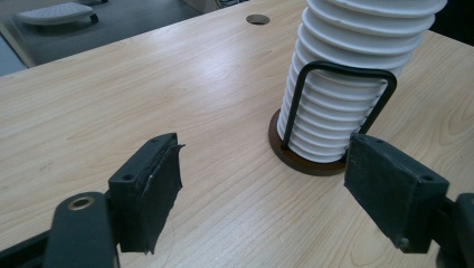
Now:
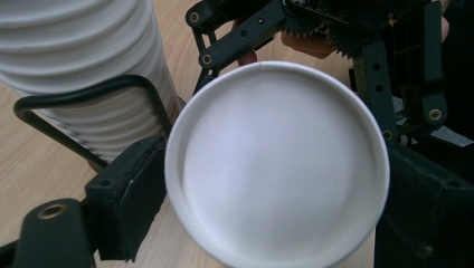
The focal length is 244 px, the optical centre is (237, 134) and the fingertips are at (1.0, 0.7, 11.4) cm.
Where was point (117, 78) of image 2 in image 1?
[382, 70]
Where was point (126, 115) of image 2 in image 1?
[351, 103]
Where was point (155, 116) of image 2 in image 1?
[362, 118]
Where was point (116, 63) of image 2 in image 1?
[384, 60]
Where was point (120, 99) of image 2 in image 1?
[361, 88]
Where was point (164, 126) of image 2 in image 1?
[361, 130]
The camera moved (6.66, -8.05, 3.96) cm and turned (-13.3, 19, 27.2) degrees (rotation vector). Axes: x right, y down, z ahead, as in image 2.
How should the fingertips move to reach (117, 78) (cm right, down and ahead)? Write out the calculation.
Same point in image 1: (382, 70)
Lens distortion: small
With the camera's turn undone = (382, 70) rotated by (13.3, -19, -27.2) degrees = (244, -26)
Disparity in x = 244 - 117 = 127 px
Pixels from centre = 244 - 237 = 7 px
Depth = (focal length · move right - pixels from centre · move ahead) / disparity = (244 · 6.66 - 7 · 3.96) / 127 = (1625.04 - 27.72) / 127 = 1597.32 / 127 = 12.6 cm
Right of the camera = (x - centre x) · depth / focal length = (117 - 237) · 12.6 / 244 = -6.2 cm
Down from the camera = (y - centre y) · depth / focal length = (78 - 134) · 12.6 / 244 = -2.9 cm
From the fingertips = (right, down, depth) - fingertips = (-6.2, -2.9, 12.6) - (1.0, 0.7, 11.4) = (-7.2, -3.6, 1.2) cm
Between the fingers? no
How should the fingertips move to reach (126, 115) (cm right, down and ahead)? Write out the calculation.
Same point in image 1: (351, 103)
Lens distortion: small
With the camera's turn undone = (351, 103) rotated by (13.3, -19, -27.2) degrees = (231, 18)
Disparity in x = 231 - 126 = 105 px
Pixels from centre = 231 - 237 = -6 px
Depth = (focal length · move right - pixels from centre · move ahead) / disparity = (244 · 6.66 - (-6) · 3.96) / 105 = (1625.04 - (-23.76)) / 105 = 1648.8 / 105 = 15.7 cm
Right of the camera = (x - centre x) · depth / focal length = (126 - 237) · 15.7 / 244 = -7.1 cm
Down from the camera = (y - centre y) · depth / focal length = (115 - 134) · 15.7 / 244 = -1.2 cm
From the fingertips = (right, down, depth) - fingertips = (-7.1, -1.2, 15.7) - (1.0, 0.7, 11.4) = (-8.1, -1.9, 4.3) cm
Between the fingers? no
